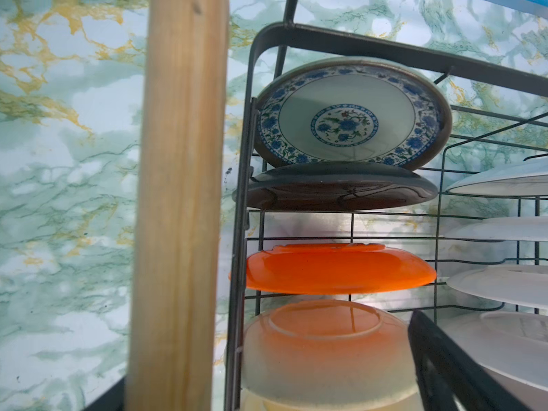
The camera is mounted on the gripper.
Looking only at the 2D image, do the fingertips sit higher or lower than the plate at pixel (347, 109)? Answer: lower
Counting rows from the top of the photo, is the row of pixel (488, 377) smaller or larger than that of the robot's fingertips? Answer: larger
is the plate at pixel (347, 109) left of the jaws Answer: no
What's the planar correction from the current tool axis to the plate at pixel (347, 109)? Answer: right: 32 millimeters, up: 64 millimeters
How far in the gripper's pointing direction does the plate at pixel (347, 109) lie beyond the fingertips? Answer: 109 millimeters
